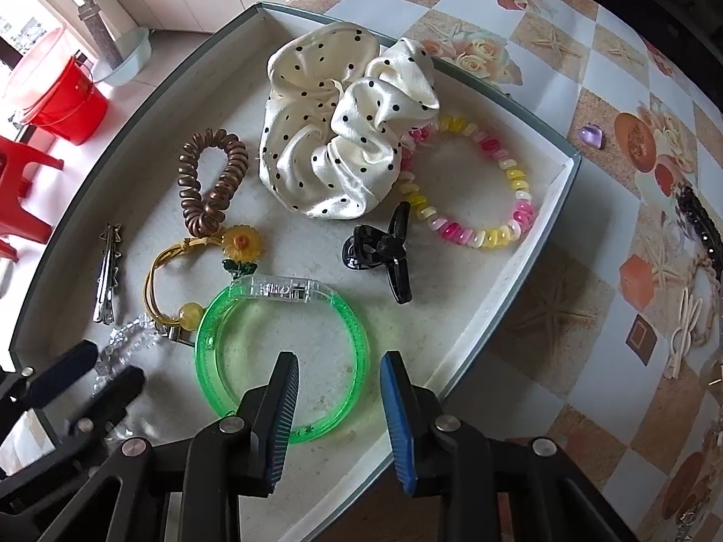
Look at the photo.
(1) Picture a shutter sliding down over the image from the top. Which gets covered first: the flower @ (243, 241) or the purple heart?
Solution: the purple heart
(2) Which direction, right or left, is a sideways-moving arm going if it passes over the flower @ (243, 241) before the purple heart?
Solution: right
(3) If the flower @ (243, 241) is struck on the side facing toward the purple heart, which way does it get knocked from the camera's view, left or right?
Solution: left
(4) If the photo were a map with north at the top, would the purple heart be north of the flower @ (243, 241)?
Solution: yes
